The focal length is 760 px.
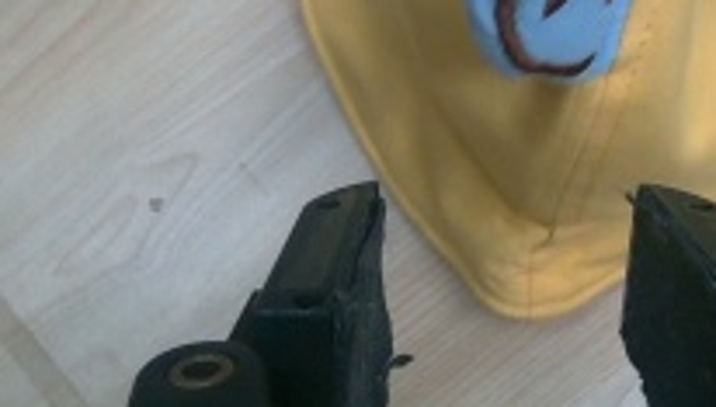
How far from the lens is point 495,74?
0.587 ft

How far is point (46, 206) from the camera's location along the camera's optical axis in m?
0.270

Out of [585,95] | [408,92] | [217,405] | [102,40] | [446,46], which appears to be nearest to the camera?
[217,405]

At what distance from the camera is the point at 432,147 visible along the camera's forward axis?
0.228 metres

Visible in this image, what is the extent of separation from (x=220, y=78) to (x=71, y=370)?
0.110m

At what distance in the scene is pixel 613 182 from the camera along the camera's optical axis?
17.9cm

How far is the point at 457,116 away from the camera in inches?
7.79

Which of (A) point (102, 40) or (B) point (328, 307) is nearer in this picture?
(B) point (328, 307)

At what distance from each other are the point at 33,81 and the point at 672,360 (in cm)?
25.1

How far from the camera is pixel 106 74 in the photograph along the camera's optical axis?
276 mm

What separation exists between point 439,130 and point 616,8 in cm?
8.4

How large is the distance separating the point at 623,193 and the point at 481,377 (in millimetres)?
85

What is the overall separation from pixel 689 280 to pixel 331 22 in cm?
19.0

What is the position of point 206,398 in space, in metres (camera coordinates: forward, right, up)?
(0.070, -0.014, -0.018)

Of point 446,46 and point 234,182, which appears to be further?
point 234,182

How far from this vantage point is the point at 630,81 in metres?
0.156

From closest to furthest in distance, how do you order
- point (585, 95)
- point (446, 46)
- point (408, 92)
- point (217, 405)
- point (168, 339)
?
1. point (217, 405)
2. point (585, 95)
3. point (446, 46)
4. point (408, 92)
5. point (168, 339)

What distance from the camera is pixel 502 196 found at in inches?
8.12

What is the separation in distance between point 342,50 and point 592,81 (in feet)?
0.374

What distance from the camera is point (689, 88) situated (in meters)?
0.167

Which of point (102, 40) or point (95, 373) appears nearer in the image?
point (95, 373)

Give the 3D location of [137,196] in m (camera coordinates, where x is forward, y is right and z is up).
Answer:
(0.267, -0.074, 0.002)

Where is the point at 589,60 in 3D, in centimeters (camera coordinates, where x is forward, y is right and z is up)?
(14.9, 4.7, 2.9)
